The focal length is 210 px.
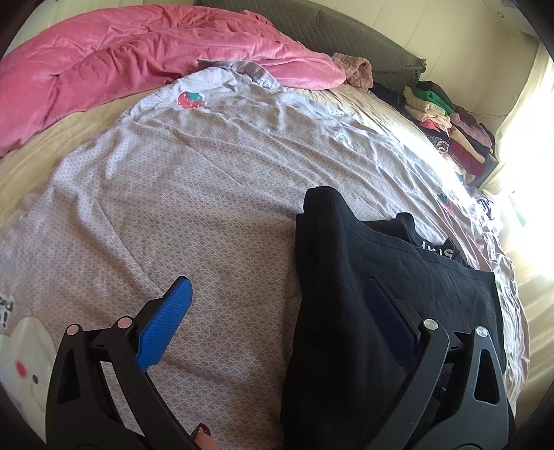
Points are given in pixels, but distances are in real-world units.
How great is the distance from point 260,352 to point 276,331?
18 mm

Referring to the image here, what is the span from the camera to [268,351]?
0.384 feet

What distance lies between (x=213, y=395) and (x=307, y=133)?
33.3 centimetres

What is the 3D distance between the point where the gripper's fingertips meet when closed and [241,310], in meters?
0.032

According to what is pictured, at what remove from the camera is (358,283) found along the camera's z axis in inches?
5.72

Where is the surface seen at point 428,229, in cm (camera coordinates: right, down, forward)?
(24.4, 1.3, 28.1)

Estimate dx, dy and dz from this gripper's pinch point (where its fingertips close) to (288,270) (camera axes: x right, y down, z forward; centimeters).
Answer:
(1.0, 0.2, 3.0)

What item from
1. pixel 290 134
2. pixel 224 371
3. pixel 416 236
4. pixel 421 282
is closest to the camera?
pixel 224 371

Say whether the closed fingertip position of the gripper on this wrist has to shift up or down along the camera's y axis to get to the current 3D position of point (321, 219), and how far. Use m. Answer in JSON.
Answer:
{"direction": "up", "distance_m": 0.036}

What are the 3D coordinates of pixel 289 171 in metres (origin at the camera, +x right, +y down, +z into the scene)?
(0.014, -0.057, 0.237)

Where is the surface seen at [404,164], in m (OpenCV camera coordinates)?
(0.272, -0.121, 0.384)

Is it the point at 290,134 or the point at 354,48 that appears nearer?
the point at 290,134

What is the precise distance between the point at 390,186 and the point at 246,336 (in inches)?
11.91

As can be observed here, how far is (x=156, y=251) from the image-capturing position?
5.26 inches

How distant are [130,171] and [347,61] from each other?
5.224 ft

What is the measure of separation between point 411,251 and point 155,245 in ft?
0.789

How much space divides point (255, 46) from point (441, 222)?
648 mm

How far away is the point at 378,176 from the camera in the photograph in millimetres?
305

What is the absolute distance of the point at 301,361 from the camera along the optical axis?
0.108 metres

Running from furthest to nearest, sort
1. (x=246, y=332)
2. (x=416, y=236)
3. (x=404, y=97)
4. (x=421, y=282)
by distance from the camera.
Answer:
(x=404, y=97)
(x=416, y=236)
(x=421, y=282)
(x=246, y=332)

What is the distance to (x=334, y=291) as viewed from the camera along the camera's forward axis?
0.408 feet

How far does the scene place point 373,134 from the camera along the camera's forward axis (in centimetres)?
43.8

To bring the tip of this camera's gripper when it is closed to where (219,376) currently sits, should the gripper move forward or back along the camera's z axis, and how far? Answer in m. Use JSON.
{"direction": "back", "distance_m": 0.033}

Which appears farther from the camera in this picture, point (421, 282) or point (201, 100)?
point (201, 100)

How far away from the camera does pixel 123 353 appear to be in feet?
0.149

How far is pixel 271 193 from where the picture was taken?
0.674 feet

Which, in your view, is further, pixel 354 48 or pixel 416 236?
pixel 354 48
